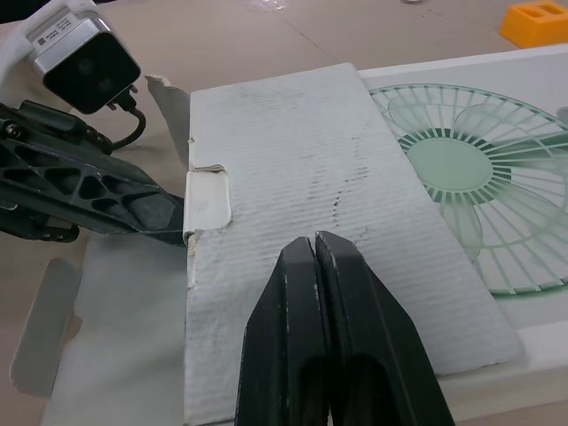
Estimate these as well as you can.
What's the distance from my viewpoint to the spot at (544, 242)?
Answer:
Depth: 4.2 inches.
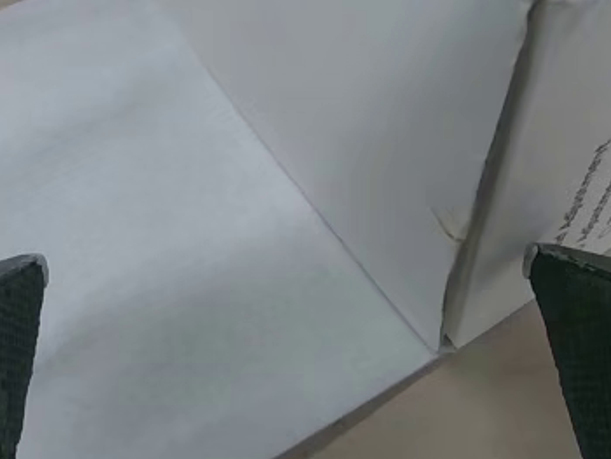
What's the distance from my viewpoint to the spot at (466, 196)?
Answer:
Depth: 3.4 inches.
